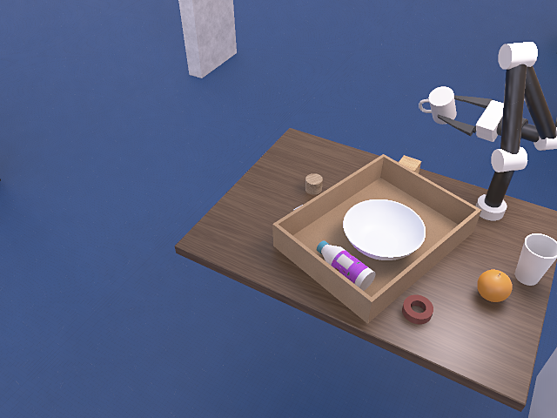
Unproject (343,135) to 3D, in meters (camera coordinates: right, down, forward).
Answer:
(0.361, -0.409, 2.785)

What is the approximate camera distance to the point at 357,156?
1475mm

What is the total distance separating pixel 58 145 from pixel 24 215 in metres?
0.551

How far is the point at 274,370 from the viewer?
5.735ft

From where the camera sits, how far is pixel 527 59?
42.53 inches

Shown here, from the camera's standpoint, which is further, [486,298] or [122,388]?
[122,388]

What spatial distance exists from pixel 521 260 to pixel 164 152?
199.9 cm

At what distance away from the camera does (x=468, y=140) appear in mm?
2738

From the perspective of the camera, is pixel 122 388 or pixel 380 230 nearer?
pixel 380 230

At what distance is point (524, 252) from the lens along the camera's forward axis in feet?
3.542

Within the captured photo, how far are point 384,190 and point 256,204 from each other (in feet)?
1.147

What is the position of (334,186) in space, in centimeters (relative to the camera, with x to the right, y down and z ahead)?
(14.1, -5.6, 126.0)

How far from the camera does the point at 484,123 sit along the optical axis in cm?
136.0

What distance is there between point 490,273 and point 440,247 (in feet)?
0.379

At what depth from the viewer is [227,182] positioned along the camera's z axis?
2.496m

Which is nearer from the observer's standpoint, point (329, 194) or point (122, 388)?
point (329, 194)

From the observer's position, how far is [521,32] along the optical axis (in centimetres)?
373.7
